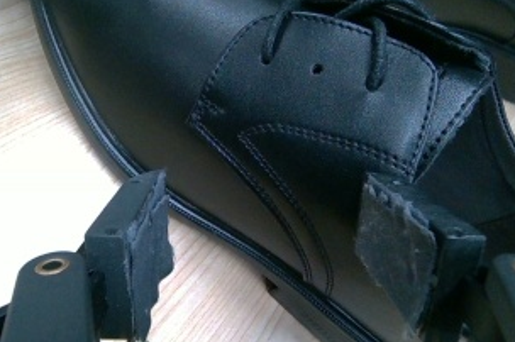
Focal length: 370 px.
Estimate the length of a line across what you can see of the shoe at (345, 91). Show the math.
Actual span ≈ 10.7 cm
Edge pixels: (221, 236), (417, 9)
Span in the image = sqrt((417 - 221)^2 + (236 - 9)^2) = 300 px
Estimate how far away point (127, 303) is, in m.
0.075
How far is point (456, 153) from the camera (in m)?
0.136
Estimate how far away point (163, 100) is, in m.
0.138
